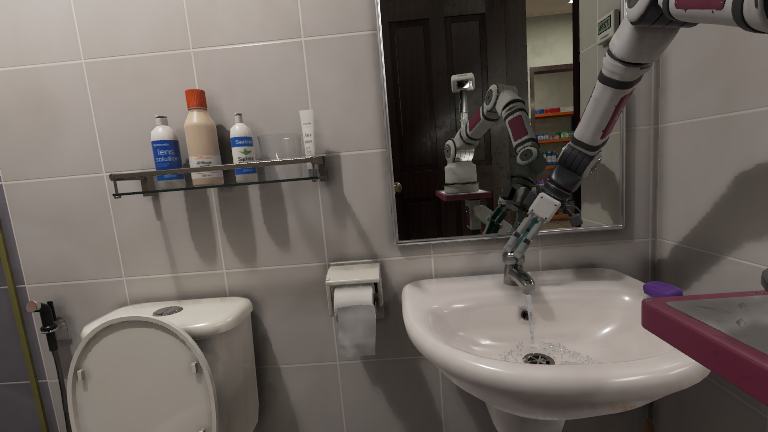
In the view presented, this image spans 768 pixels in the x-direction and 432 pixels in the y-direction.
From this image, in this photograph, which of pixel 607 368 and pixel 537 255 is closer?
pixel 607 368

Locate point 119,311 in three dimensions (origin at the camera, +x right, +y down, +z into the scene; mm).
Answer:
(-724, 261, 951)

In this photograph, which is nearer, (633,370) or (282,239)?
(633,370)

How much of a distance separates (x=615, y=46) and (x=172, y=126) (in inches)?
40.31

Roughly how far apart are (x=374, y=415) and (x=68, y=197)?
1076 millimetres

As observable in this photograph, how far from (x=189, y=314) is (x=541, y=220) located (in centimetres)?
89.5

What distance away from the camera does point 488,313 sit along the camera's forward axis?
2.711 feet

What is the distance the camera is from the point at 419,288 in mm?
907

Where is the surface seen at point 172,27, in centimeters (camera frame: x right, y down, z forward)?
(-55.1, -49.1, 90.6)

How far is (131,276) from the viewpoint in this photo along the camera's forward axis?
1.00m

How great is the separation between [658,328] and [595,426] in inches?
38.39

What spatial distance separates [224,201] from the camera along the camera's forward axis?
3.162ft

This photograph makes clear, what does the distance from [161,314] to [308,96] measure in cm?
68.2

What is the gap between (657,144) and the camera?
2.990 ft

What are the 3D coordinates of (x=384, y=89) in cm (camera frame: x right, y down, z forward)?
(0.1, -32.6, 89.4)

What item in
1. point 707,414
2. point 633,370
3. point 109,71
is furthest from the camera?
point 109,71

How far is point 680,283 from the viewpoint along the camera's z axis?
87.4 cm

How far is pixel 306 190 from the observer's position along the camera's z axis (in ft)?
3.13

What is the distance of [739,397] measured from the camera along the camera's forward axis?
741 mm

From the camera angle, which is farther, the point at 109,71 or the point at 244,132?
the point at 109,71

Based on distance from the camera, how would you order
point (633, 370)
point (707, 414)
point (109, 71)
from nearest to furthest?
1. point (633, 370)
2. point (707, 414)
3. point (109, 71)

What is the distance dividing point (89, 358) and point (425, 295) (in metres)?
0.80

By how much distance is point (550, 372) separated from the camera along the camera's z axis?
50.9 centimetres
